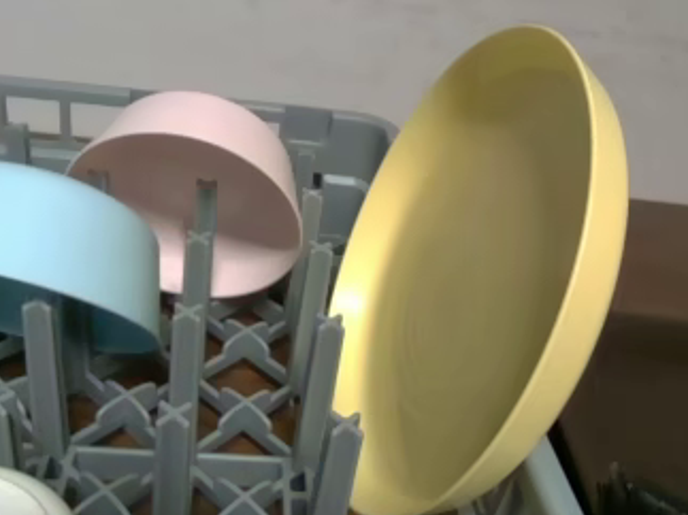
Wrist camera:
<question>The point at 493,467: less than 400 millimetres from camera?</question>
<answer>yes</answer>
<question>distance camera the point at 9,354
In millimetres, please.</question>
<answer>332</answer>
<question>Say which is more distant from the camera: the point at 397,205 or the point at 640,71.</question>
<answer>point at 640,71</answer>
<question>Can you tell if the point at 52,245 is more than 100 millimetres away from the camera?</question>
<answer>yes</answer>
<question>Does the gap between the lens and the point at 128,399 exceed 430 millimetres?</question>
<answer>no</answer>
